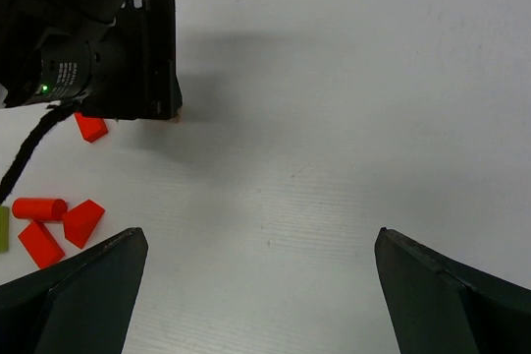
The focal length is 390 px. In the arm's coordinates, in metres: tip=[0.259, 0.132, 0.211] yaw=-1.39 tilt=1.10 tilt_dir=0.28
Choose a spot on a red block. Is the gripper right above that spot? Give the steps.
Red block: at (39, 243)
Where the gripper would land: (308, 259)
Offset right in the image: about -0.276 m
Offset up in the image: about 0.018 m
Image right, in the arm's axes = (cos(yaw), sin(yaw)) = (cos(-1.39), sin(-1.39)) = (0.180, -0.984)
Image up, in the arm's axes = (-sin(yaw), cos(yaw)) = (0.984, 0.180)
Move = offset right * image right + offset up * image up = -0.276 * (0.180, -0.984) + 0.018 * (0.984, 0.180) = (-0.032, 0.275) m
New position = tip + move = (0.259, 0.132) + (-0.032, 0.275) = (0.227, 0.407) m
Length of the move = sqrt((-0.032)^2 + 0.275^2) = 0.277 m
Lined up (within 0.02 m)? 0.277 >= 0.02, so no
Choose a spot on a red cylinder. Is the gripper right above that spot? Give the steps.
Red cylinder: at (26, 208)
Where the gripper would land: (308, 259)
Offset right in the image: about -0.288 m
Offset up in the image: about 0.053 m
Image right, in the arm's axes = (cos(yaw), sin(yaw)) = (cos(-1.39), sin(-1.39)) = (0.180, -0.984)
Image up, in the arm's axes = (-sin(yaw), cos(yaw)) = (0.984, 0.180)
Move = offset right * image right + offset up * image up = -0.288 * (0.180, -0.984) + 0.053 * (0.984, 0.180) = (0.000, 0.293) m
New position = tip + move = (0.259, 0.132) + (0.000, 0.293) = (0.259, 0.425) m
Length of the move = sqrt(0.000^2 + 0.293^2) = 0.293 m
Lined up (within 0.02 m)? 0.293 >= 0.02, so no
